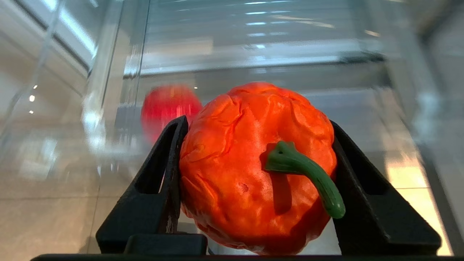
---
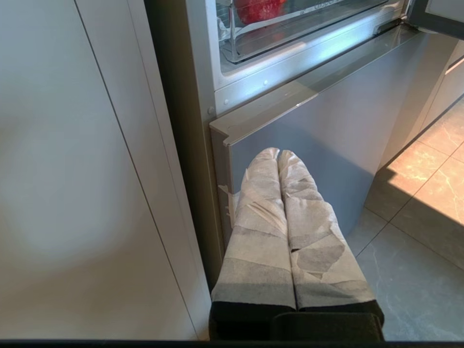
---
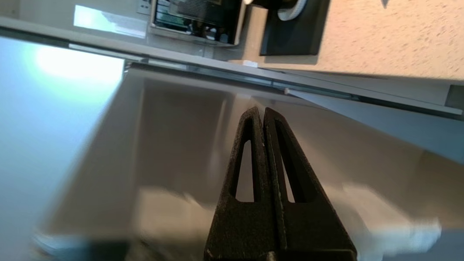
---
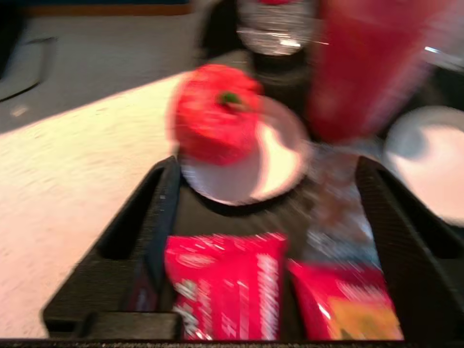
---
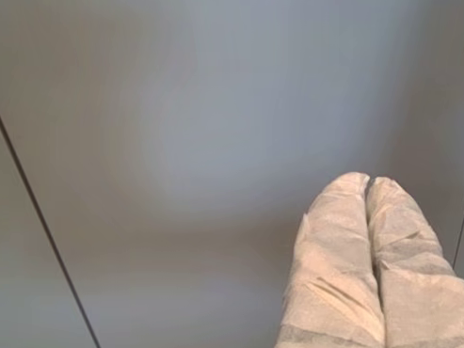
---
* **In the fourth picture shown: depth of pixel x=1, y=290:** 25.9 cm
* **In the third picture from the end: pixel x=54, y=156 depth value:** 61.7 cm
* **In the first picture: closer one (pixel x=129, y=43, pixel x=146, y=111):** pixel x=146, y=111
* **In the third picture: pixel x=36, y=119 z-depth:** 59.4 cm
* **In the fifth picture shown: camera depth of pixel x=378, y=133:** 60.7 cm
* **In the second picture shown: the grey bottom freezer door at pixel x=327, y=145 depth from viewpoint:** 62.6 cm
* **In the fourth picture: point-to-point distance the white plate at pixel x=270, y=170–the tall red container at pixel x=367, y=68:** 11.7 cm
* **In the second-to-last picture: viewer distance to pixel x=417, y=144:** 26.6 cm
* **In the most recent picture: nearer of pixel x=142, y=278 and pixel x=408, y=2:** pixel x=408, y=2
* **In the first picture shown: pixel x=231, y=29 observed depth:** 40.9 cm
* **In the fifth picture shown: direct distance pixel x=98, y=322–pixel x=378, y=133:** 40.4 cm
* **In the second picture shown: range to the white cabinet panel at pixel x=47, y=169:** 35.7 cm
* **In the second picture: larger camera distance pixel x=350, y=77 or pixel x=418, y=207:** pixel x=418, y=207
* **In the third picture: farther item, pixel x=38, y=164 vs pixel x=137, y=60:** pixel x=137, y=60
